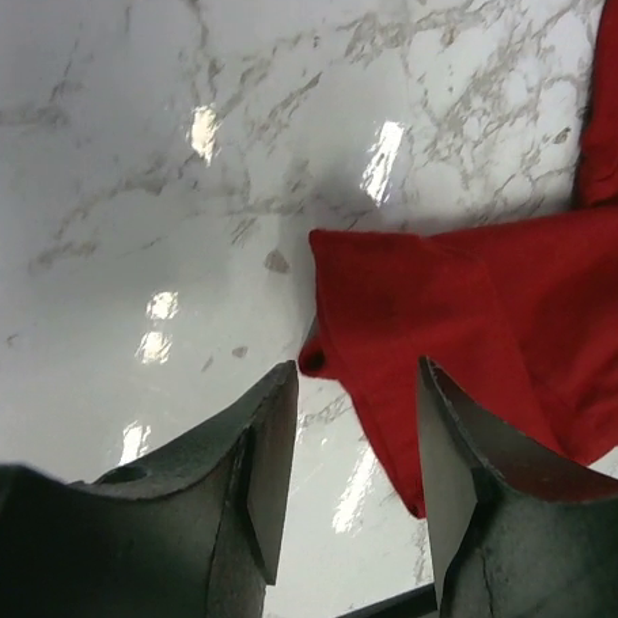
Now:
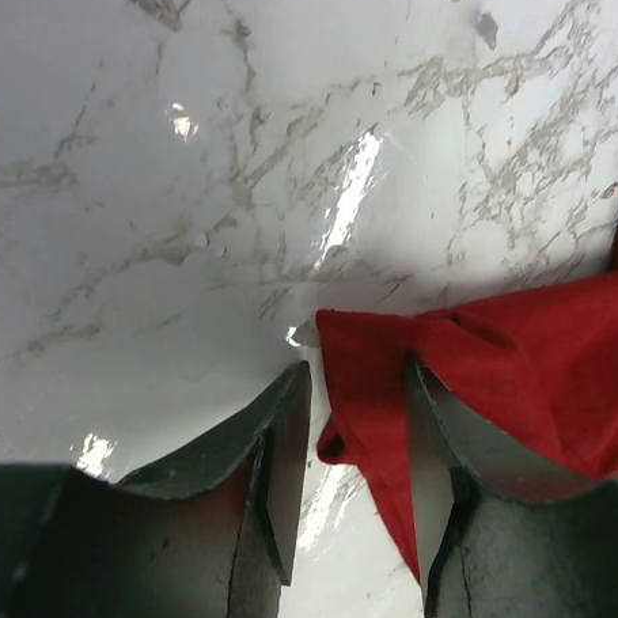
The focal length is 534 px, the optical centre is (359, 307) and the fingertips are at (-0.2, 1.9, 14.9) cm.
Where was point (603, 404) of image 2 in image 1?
[572, 339]
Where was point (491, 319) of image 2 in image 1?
[460, 255]
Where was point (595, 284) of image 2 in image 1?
[562, 223]
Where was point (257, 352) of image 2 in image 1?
[232, 275]
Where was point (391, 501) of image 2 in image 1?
[375, 421]
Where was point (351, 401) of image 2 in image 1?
[335, 320]
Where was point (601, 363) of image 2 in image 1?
[566, 299]
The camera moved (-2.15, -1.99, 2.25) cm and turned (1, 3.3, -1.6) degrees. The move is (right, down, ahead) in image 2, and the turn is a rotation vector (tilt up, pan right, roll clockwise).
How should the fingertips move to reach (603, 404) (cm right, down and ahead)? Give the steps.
Match in image 1: (572, 339)
Lens distortion: small
With the camera's turn undone = (572, 339) rotated by (-1, -3.3, 1.6) degrees = (536, 353)
Shift in x = 536 − 603 = -67 px
Pixels from centre = 536 − 359 = 177 px
Depth = (focal length × move right − pixels from centre × move ahead) ÷ shift = (534 × (-2.15) − 177 × 2.25) ÷ (-67) = (-1148.1 − 398.25) ÷ (-67) = -1546.35 ÷ (-67) = 23.1 cm
Right of the camera = (x − centre x) × depth ÷ focal length = (603 − 359) × 23.1 ÷ 534 = 10.6 cm
Down from the camera = (y − centre y) × depth ÷ focal length = (404 − 307) × 23.1 ÷ 534 = 4.2 cm
Offset = (right, down, depth) − fingertips = (10.6, 4.2, 23.1) − (-0.2, 1.9, 14.9) = (10.8, 2.3, 8.2) cm
Between the fingers? no
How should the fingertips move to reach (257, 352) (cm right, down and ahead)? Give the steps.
Match in image 1: (232, 275)
Lens distortion: small
With the camera's turn undone = (232, 275) rotated by (-1, -3.3, 1.6) degrees = (200, 280)
Shift in y = 280 − 352 = -72 px
Pixels from centre = 280 − 307 = -27 px
Depth = (focal length × move down − pixels from centre × move ahead) ÷ shift = (534 × (-1.99) − (-27) × 2.25) ÷ (-72) = (-1062.66 − (-60.75)) ÷ (-72) = -1001.91 ÷ (-72) = 13.9 cm
Right of the camera = (x − centre x) × depth ÷ focal length = (257 − 359) × 13.9 ÷ 534 = -2.7 cm
Down from the camera = (y − centre y) × depth ÷ focal length = (352 − 307) × 13.9 ÷ 534 = 1.2 cm
Offset = (right, down, depth) − fingertips = (-2.7, 1.2, 13.9) − (-0.2, 1.9, 14.9) = (-2.5, -0.7, -1.0) cm
Between the fingers? maybe
